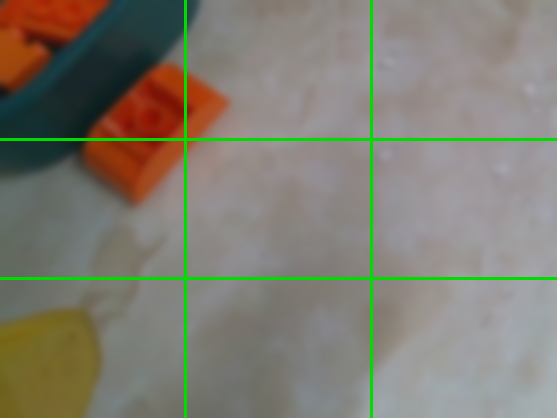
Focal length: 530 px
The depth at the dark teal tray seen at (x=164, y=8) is 0.227 m.
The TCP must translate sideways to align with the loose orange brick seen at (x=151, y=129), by 0.092 m left.
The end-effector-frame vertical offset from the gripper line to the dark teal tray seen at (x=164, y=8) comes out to 0.026 m up.
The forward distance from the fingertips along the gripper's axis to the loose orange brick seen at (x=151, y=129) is 0.139 m.
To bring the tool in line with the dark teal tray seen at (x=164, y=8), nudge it left.
